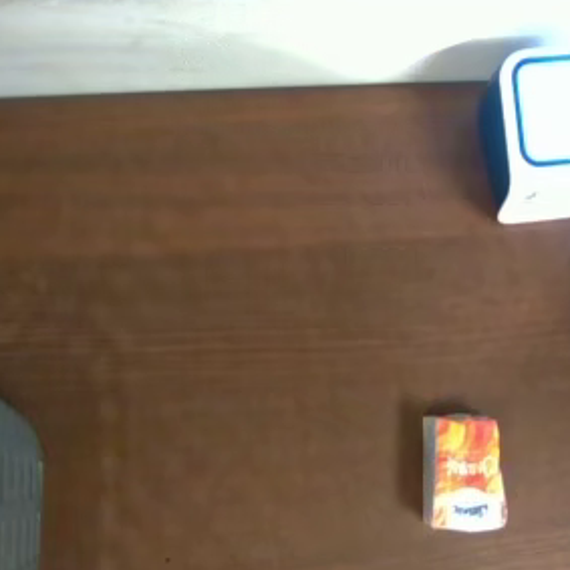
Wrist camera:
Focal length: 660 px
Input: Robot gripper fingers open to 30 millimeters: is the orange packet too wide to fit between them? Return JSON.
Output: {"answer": true}
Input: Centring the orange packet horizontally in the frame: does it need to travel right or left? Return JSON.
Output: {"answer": "left"}
